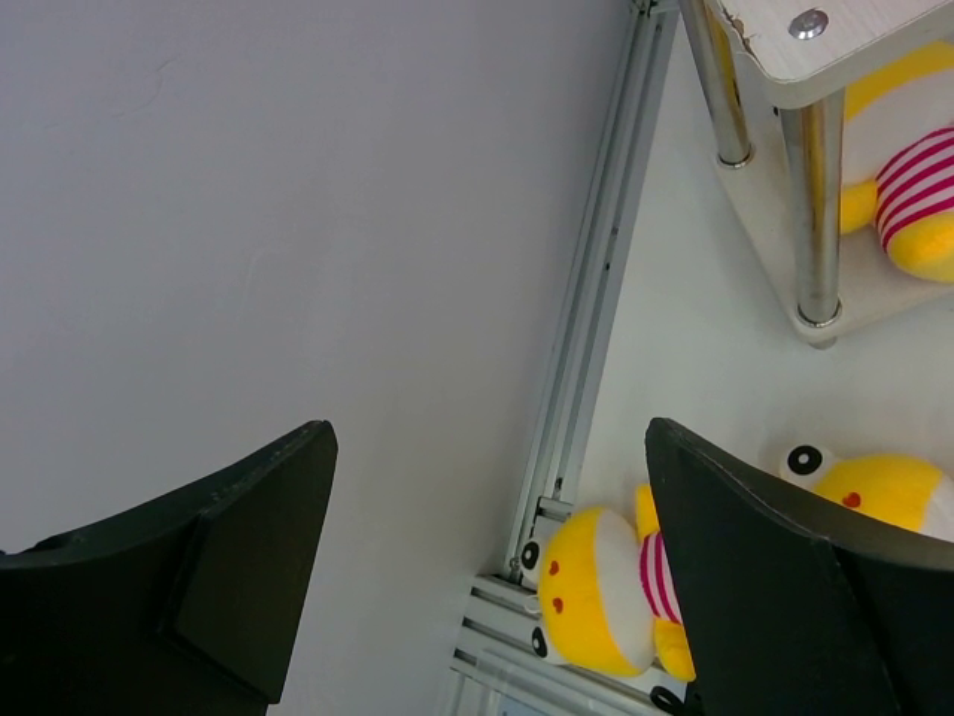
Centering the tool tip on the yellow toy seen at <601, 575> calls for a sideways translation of 87 mm right.
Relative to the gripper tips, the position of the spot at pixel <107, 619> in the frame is lower.
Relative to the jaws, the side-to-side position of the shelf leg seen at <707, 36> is 142 mm right.
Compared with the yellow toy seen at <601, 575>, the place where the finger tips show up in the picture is higher.
